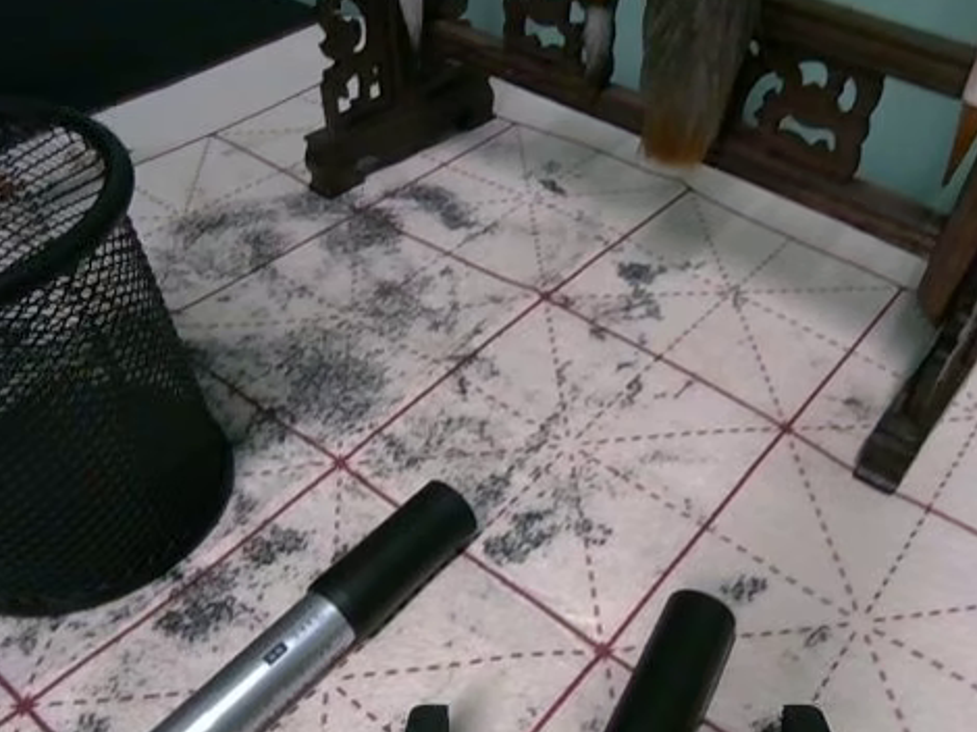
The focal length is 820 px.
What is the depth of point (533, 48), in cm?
29.7
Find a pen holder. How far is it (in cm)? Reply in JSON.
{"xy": [42, 371], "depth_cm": 16.9}
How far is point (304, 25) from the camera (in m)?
0.444
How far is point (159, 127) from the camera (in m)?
0.372
